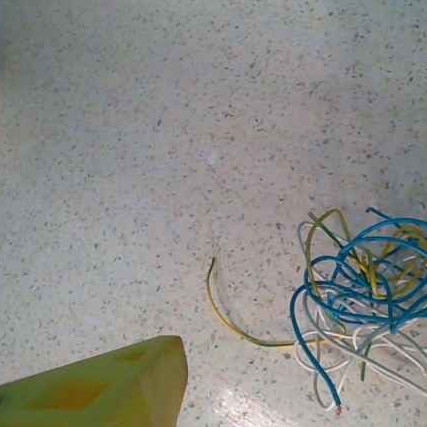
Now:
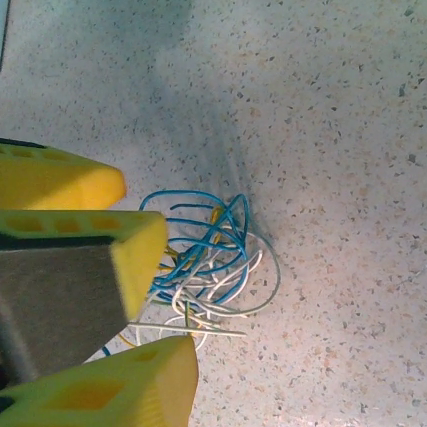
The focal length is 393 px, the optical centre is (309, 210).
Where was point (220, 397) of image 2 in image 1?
[324, 423]
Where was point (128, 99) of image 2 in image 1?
[314, 56]
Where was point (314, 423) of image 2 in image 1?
out of view
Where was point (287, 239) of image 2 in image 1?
out of view
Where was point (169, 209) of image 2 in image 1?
[330, 198]
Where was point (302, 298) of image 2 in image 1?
out of view
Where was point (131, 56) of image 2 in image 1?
[336, 13]
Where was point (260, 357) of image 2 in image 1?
[397, 404]
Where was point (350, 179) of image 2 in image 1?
out of view
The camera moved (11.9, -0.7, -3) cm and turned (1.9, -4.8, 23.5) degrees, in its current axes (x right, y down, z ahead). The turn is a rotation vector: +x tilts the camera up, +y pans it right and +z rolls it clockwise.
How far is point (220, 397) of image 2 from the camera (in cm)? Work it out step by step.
Same point in image 1: (324, 423)
Lens distortion: small
Corrected for the turn = (324, 423) rotated by (-1.9, 4.8, -23.5) degrees = (446, 412)
Shift in x = 446 - 220 = 226 px
Pixels from centre = 446 - 309 = 137 px
Depth = (focal length × move right - pixels from centre × move ahead) / shift = (393 × 11.9 - 137 × (-3)) / 226 = (4676.7 - (-411)) / 226 = 5087.7 / 226 = 22.5 cm
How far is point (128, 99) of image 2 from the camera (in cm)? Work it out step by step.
Same point in image 1: (314, 56)
Lens distortion: small
Corrected for the turn = (314, 56) rotated by (-1.9, 4.8, -23.5) degrees = (287, 75)
Shift in x = 287 - 128 = 159 px
Pixels from centre = 287 - 309 = -22 px
Depth = (focal length × move right - pixels from centre × move ahead) / shift = (393 × 11.9 - (-22) × (-3)) / 159 = (4676.7 - 66) / 159 = 4610.7 / 159 = 29.0 cm
